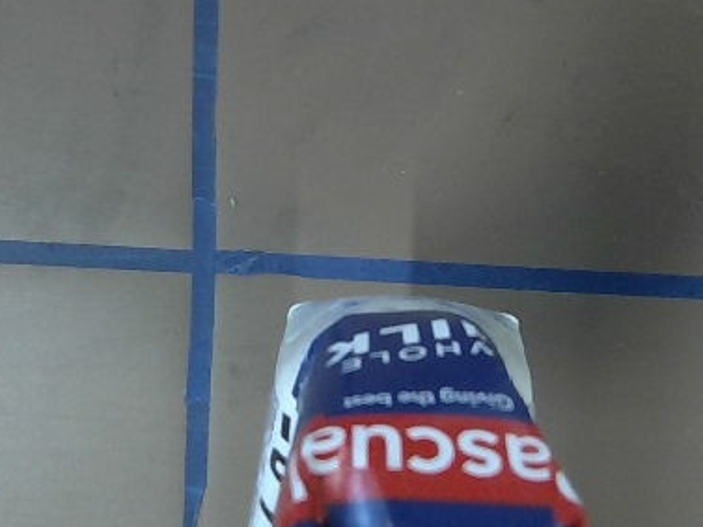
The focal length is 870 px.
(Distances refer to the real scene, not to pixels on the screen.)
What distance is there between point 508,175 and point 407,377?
0.221 metres

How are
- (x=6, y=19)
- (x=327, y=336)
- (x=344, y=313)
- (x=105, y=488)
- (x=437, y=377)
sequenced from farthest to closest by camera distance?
(x=105, y=488)
(x=6, y=19)
(x=344, y=313)
(x=327, y=336)
(x=437, y=377)

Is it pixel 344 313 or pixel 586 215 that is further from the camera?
pixel 586 215

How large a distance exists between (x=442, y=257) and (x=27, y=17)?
19.8 centimetres

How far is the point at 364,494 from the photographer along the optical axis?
133 mm

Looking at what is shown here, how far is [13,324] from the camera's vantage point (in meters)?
0.373

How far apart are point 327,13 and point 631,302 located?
177 millimetres

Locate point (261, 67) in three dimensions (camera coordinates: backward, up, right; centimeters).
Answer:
(-35.8, 8.0, -3.7)

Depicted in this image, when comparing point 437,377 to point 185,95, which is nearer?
point 437,377

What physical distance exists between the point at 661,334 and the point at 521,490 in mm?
266

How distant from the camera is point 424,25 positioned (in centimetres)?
35.6

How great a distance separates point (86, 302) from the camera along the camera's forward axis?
0.372 metres

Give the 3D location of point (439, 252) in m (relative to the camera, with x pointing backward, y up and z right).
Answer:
(-0.371, 0.005, 0.037)

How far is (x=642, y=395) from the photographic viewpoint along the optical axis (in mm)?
381

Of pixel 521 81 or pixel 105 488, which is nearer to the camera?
pixel 521 81

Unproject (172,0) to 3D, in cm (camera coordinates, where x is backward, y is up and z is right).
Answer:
(-35.3, 10.6, -7.3)

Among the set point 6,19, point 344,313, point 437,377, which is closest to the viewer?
point 437,377

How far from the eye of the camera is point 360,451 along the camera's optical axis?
0.463 feet

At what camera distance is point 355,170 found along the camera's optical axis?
1.197 feet

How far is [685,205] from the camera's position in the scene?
369 millimetres

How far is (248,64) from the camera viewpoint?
358 millimetres

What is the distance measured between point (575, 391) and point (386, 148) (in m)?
0.135
